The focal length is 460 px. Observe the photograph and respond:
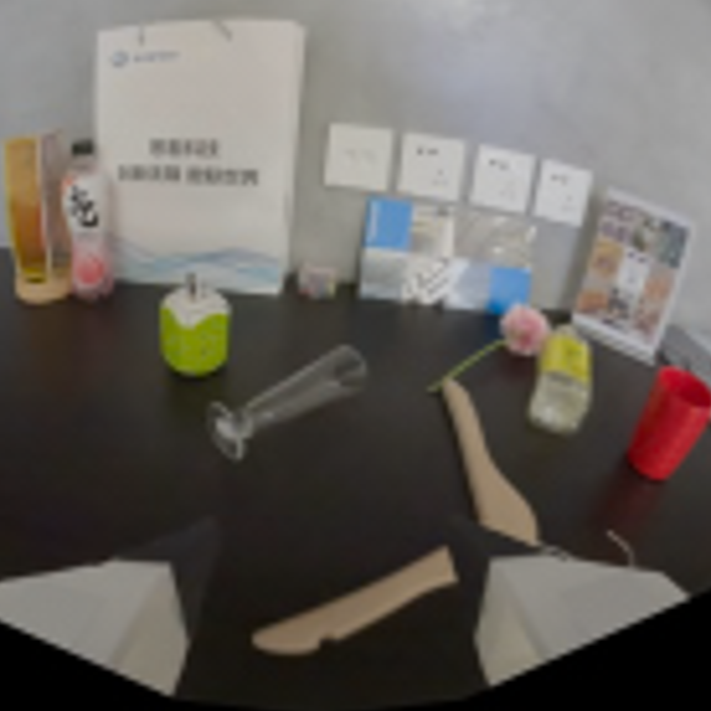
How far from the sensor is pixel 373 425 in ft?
1.282

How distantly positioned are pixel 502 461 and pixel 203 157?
468 millimetres

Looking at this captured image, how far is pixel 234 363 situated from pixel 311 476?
16.5cm

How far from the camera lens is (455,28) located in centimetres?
46.9

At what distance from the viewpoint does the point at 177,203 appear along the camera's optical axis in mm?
521

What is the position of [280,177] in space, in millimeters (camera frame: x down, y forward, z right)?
(-211, 502, -87)

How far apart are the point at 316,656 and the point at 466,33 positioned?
2.193 feet

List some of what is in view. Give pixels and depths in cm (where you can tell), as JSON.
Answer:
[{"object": "glass cylinder", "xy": [291, 399]}, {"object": "tall orange bottle", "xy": [28, 224], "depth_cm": 45.7}, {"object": "wooden hanger", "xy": [471, 481]}, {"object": "green bottle", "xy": [198, 327], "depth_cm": 38.7}, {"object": "white sign", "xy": [203, 151], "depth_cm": 48.2}, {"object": "yellow-capped bottle", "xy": [564, 378], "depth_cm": 40.2}]

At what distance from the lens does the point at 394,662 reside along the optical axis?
0.208 meters

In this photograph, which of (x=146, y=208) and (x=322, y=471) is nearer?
(x=322, y=471)

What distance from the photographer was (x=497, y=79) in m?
0.502

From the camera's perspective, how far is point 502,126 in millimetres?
535

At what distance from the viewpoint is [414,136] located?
1.788ft

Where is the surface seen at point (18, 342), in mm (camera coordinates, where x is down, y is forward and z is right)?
(-5, 410, -383)

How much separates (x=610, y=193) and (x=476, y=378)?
0.341 metres

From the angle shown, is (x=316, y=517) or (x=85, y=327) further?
(x=85, y=327)

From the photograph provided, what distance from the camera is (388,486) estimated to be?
33.1 cm

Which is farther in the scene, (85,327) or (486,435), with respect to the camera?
(85,327)
